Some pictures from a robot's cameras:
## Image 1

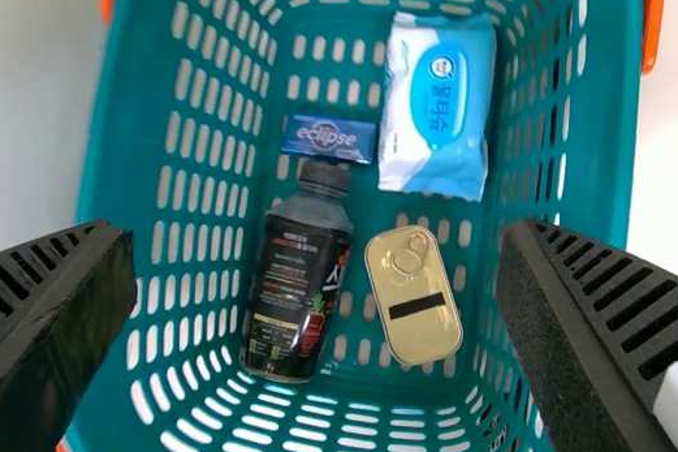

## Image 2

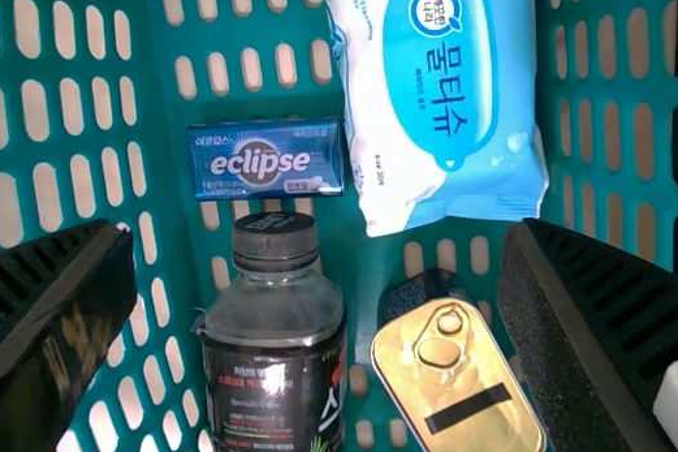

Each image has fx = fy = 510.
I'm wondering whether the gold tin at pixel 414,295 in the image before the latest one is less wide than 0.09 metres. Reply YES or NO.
YES
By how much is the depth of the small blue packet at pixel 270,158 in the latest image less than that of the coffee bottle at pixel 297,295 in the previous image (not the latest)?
0.122 metres
